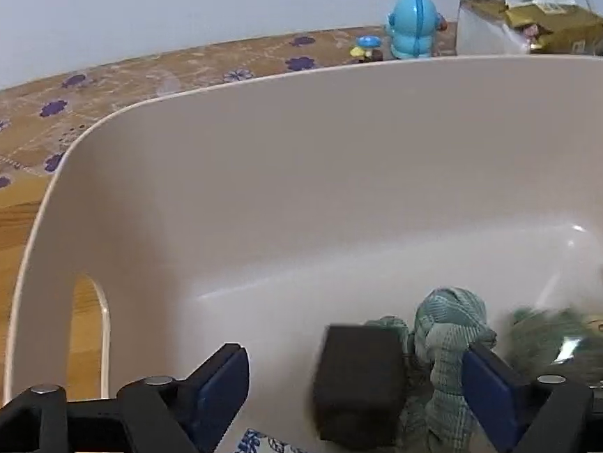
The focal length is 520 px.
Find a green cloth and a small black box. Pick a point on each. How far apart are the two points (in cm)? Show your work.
Green cloth: pixel (436, 419), depth ≈ 17.8 cm
Small black box: pixel (359, 384), depth ≈ 18.4 cm
Offset across the image ≈ 3.1 cm
Depth offset = 18.4 - 17.8 = 0.6 cm
Total distance = √(offset across the image² + depth offset²) = √(3.1² + 0.6²) = 3.2 cm
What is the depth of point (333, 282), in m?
0.285
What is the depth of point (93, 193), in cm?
19.4
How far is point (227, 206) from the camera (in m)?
0.250
